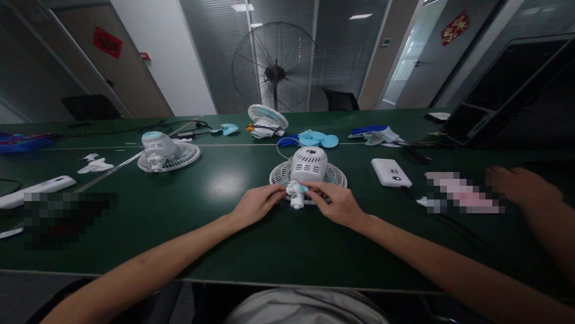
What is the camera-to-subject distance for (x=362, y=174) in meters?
0.55

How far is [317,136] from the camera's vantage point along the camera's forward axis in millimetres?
747

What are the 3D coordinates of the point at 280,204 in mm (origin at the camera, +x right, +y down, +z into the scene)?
(-19, 148, 426)

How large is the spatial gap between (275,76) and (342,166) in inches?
54.28

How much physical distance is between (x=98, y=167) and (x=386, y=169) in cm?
105.3

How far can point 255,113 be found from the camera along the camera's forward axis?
773 mm

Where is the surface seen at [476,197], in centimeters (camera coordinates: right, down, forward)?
(48.7, 12.4, 46.8)

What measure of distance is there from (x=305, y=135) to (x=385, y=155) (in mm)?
334

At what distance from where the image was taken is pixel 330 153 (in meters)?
0.68

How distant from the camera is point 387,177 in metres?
0.50

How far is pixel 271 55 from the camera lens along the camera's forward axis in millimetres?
1294

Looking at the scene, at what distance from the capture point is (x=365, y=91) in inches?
115.50

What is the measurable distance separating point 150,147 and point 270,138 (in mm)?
494

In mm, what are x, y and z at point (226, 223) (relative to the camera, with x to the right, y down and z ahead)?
(-118, 157, 305)

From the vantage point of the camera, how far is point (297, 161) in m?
0.40

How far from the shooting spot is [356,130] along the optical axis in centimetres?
82.3
